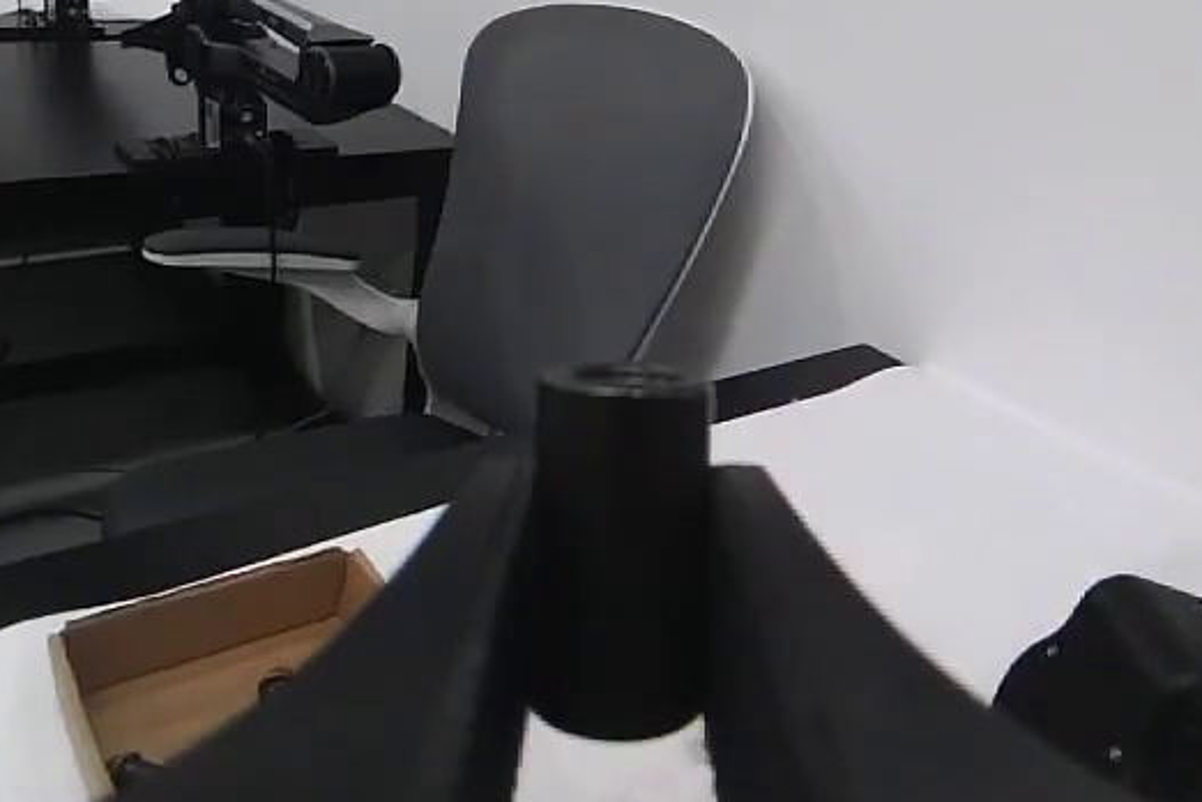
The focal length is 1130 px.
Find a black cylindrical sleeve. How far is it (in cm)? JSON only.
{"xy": [625, 577], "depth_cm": 10.3}
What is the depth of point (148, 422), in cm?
214.9
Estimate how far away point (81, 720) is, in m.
0.492
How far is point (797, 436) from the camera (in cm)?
89.6
